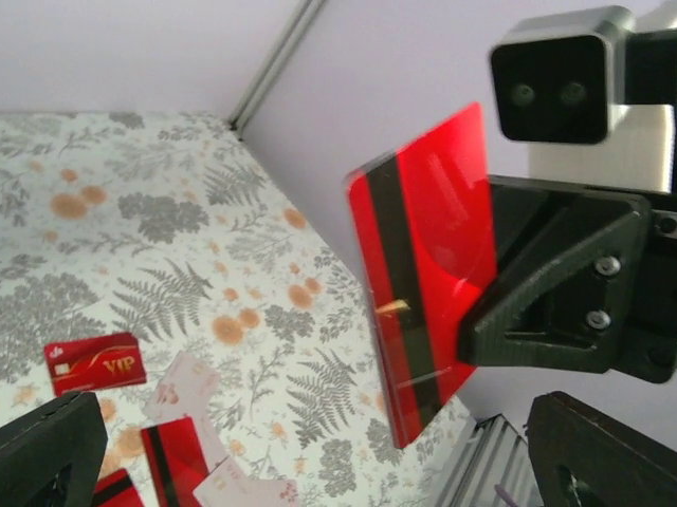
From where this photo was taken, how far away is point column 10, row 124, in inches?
Somewhere near 21 inches.
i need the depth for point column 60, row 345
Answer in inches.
The depth is 16 inches.
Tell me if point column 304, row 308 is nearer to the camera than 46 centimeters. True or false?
False.
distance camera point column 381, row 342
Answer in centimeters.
It's about 12 centimeters away.
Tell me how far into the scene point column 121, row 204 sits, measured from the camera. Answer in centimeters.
Estimated at 57 centimeters.
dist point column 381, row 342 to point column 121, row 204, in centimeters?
About 54 centimeters, straight-line.
